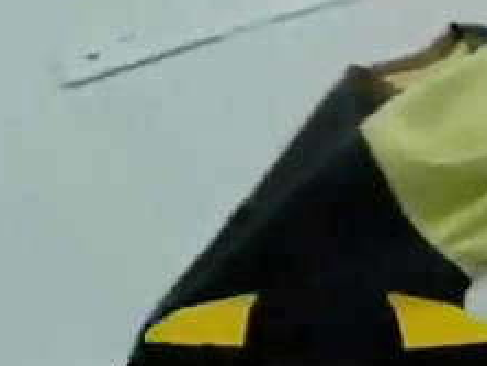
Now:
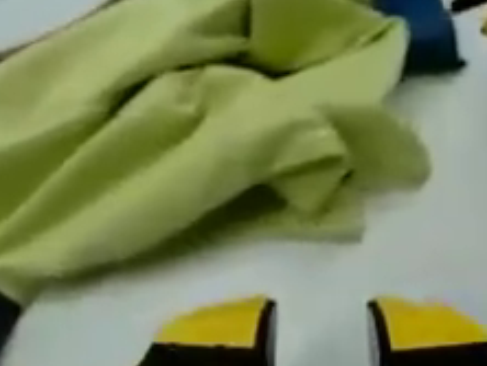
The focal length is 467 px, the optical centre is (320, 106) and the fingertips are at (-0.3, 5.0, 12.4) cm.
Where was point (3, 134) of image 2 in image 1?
[461, 149]
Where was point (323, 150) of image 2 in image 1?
out of view
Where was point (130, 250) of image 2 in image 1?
out of view
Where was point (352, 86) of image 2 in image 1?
out of view
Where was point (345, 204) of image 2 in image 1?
out of view
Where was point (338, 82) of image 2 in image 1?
out of view
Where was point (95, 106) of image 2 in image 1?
out of view
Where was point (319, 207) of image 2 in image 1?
out of view
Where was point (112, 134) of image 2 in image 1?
out of view
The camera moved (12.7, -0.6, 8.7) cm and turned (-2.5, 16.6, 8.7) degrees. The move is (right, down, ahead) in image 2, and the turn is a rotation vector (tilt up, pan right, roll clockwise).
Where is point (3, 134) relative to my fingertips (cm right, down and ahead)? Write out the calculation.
Match in image 1: (461, 149)
Lens distortion: too large to triangulate
Estimated depth ≈ 15.3 cm
Right of the camera ≈ -12.5 cm
Down from the camera ≈ 1.1 cm
From the fingertips = (right, down, depth) − fingertips = (-12.5, 1.1, 15.3) − (-0.3, 5.0, 12.4) = (-12.2, -3.9, 2.9) cm
Between the fingers? no
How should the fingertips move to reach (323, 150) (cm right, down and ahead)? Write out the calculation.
Match in image 1: out of view, so can't triangulate
Estimated depth ≈ 16.6 cm
Right of the camera = (x − centre x) × depth ÷ focal length = (323 − 320) × 16.6 ÷ 467 = 0.1 cm
Down from the camera = (y − centre y) × depth ÷ focal length = (150 − 106) × 16.6 ÷ 467 = 1.6 cm
From the fingertips = (right, down, depth) − fingertips = (0.1, 1.6, 16.6) − (-0.3, 5.0, 12.4) = (0.4, -3.4, 4.2) cm
Between the fingers? no
